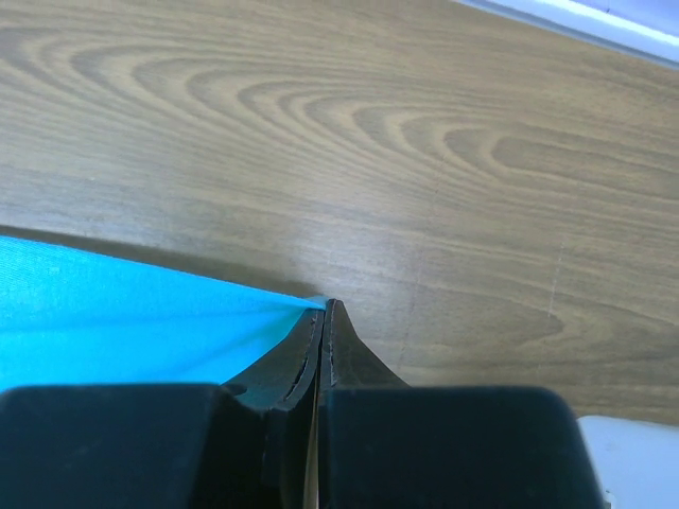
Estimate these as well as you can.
Along the camera's viewing axis, the point at 446,299 is 187 millimeters out.
From the viewpoint of this photo, the point at 267,291 is 171 millimeters away.
The photo places the point at 441,243 at a depth of 186 millimeters.
The z-distance from the camera to the point at 186,199 is 164 millimeters.
Measured point to point, the point at 186,199 and the point at 353,192 are 68 millimeters apart.
